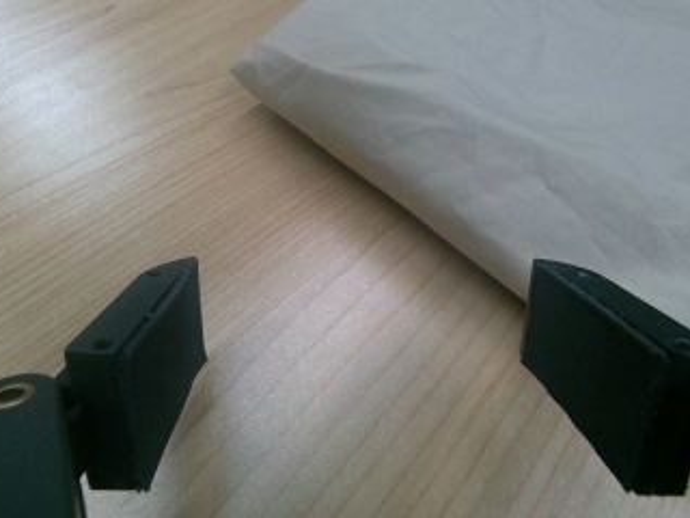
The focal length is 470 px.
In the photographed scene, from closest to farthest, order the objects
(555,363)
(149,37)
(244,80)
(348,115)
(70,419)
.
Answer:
(70,419)
(555,363)
(348,115)
(244,80)
(149,37)

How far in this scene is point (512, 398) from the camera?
115mm

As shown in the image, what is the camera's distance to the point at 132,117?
15.5cm

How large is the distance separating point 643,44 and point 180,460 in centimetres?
19.3

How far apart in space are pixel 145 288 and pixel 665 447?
0.08 metres

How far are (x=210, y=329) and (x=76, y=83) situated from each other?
0.11m

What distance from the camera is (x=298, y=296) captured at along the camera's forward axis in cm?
12.4

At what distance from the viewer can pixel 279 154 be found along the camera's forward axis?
0.15 metres

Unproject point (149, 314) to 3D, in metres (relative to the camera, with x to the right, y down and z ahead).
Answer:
(-0.031, 0.009, 0.072)

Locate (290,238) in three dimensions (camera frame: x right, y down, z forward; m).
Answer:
(-0.016, -0.006, 0.134)

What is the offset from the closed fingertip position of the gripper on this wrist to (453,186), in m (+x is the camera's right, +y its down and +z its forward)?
(0.023, -0.025, 0.004)

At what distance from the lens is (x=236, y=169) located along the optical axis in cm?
14.6

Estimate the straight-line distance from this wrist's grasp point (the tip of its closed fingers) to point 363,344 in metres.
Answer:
0.01

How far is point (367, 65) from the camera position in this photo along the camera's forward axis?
12.7 centimetres

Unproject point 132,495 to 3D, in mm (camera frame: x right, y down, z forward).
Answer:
(-44, 49, 94)

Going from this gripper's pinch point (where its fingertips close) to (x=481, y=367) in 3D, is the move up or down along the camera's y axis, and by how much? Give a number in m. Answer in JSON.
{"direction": "down", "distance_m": 0.020}

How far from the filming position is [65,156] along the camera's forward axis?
14.3 cm

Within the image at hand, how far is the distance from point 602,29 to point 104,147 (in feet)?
0.57

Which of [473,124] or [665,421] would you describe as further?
[473,124]

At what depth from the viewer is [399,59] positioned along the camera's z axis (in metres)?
0.13

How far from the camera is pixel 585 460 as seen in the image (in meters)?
0.11

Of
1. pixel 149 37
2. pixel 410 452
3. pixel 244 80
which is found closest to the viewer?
pixel 410 452

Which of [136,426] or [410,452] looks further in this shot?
[410,452]

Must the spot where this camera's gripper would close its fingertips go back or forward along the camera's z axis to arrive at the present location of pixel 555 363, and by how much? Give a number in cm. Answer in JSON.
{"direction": "back", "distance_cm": 2.9}

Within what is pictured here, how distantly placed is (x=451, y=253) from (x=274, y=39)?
82 millimetres

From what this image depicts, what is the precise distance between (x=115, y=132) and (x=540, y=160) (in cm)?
12.9

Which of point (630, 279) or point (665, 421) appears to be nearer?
point (665, 421)
